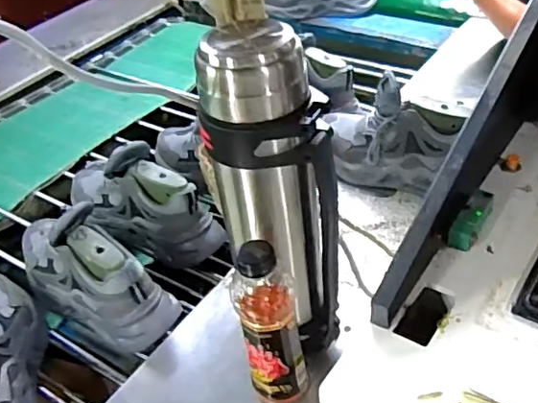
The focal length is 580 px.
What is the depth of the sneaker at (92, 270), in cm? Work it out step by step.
Edges: (35, 221), (152, 349)
Real size across the view ≈ 24.4 cm
Apparent size = √((152 − 35)² + (349 − 221)²) = 173 px
Distance = focal length × real size / apparent size = 580 × 24.4 / 173 = 81.8 cm
